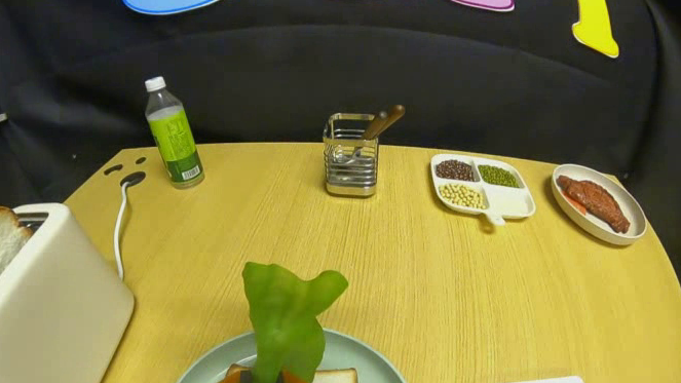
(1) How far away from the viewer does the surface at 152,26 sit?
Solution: Roughly 0.546 m from the viewpoint.
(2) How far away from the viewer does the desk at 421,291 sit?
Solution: Roughly 0.348 m from the viewpoint.
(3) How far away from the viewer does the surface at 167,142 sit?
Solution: Roughly 0.486 m from the viewpoint.
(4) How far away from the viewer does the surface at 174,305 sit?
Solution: Roughly 0.323 m from the viewpoint.
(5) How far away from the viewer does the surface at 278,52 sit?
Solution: Roughly 0.597 m from the viewpoint.
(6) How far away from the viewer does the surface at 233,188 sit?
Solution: Roughly 0.536 m from the viewpoint.
